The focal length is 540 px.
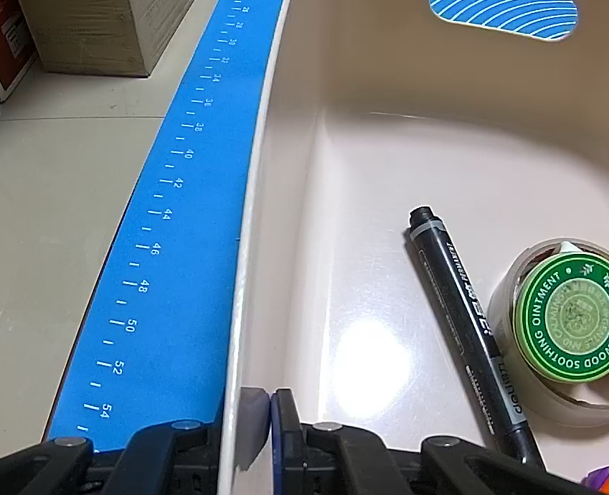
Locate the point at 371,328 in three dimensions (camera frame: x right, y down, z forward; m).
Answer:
(0.029, 0.035, 0.226)

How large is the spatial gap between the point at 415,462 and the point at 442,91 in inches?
9.17

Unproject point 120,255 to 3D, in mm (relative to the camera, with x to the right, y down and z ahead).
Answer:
(-86, 3, 240)

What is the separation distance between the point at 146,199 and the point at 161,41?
2.834 ft

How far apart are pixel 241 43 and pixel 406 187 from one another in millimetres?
147

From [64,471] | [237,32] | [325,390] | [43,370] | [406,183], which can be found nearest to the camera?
[64,471]

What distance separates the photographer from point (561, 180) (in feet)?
0.906

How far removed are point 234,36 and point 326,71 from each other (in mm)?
103

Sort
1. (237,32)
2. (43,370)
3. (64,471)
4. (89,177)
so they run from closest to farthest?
(64,471) → (237,32) → (43,370) → (89,177)

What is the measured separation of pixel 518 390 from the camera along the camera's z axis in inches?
8.06

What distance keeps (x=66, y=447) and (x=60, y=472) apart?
0.012 metres

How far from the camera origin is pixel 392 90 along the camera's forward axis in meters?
0.282

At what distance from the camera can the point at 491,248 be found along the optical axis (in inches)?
9.91

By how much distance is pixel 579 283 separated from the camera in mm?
188

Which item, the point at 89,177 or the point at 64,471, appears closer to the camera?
the point at 64,471

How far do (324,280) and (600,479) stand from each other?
0.148 m

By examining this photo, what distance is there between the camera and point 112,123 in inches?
35.96

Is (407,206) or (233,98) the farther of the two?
(233,98)

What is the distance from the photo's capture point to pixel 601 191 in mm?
273

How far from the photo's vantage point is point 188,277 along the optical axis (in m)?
0.235

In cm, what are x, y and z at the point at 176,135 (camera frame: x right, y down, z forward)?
(-6.9, -6.2, 28.1)

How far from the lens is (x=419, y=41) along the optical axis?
0.851 ft

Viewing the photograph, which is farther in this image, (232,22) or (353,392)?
(232,22)
